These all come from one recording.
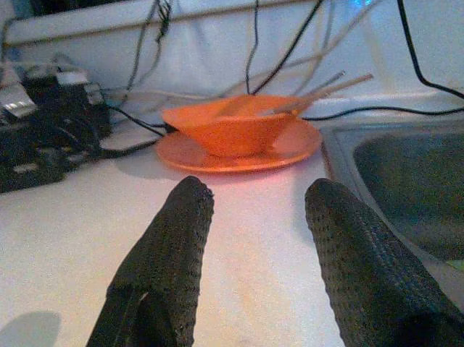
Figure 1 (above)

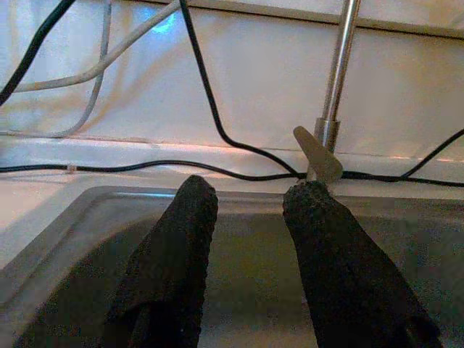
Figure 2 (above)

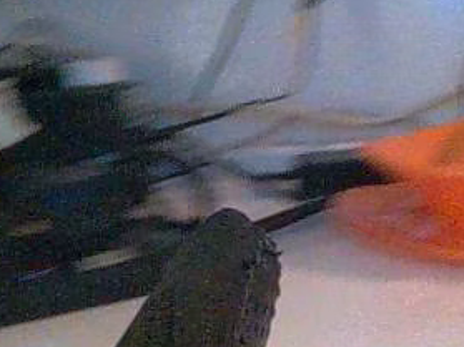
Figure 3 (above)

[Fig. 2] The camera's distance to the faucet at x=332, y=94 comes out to 32cm.
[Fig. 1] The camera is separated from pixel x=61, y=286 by 19cm.
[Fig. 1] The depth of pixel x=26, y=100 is 50cm.
